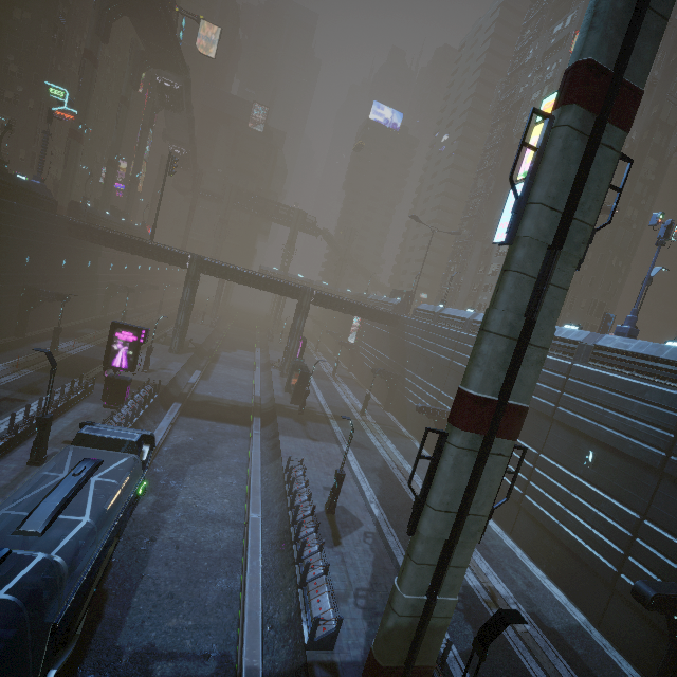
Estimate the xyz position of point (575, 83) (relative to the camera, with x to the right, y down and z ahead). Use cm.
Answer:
(606, -652, 864)

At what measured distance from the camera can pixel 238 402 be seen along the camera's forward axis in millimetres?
34281

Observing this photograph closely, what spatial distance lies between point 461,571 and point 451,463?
388 cm

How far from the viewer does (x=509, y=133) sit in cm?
5519

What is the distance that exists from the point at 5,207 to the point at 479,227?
60.2m

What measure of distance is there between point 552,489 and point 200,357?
40675mm

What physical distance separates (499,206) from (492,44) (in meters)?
44.0

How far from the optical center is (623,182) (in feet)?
32.1

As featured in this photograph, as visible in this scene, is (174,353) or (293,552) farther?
(174,353)

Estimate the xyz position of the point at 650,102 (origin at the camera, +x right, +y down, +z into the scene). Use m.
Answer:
(37.73, -28.64, 41.00)

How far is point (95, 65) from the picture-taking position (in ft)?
133

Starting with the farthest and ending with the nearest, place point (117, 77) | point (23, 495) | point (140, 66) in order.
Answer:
point (117, 77) > point (140, 66) > point (23, 495)

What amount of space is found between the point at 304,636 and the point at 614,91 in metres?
19.1

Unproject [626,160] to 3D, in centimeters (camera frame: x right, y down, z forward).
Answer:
(825, -510, 969)

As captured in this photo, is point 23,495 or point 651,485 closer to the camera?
point 23,495

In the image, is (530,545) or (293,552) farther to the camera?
(530,545)

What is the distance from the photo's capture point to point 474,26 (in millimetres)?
79812

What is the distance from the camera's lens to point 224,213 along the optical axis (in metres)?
79.9

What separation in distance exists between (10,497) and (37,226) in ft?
90.5

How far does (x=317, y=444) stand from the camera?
89.8ft

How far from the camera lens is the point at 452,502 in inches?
395

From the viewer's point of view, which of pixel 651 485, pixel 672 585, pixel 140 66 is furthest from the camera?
pixel 140 66

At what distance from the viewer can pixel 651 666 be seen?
46.7 feet
